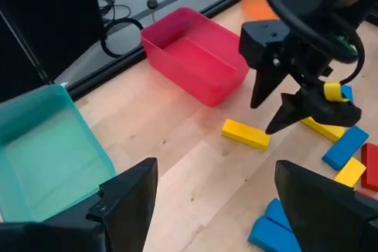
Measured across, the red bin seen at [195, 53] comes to 0.194 m.
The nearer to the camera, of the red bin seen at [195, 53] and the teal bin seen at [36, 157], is the teal bin.
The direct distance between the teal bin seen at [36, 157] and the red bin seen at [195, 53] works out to 0.339 m.
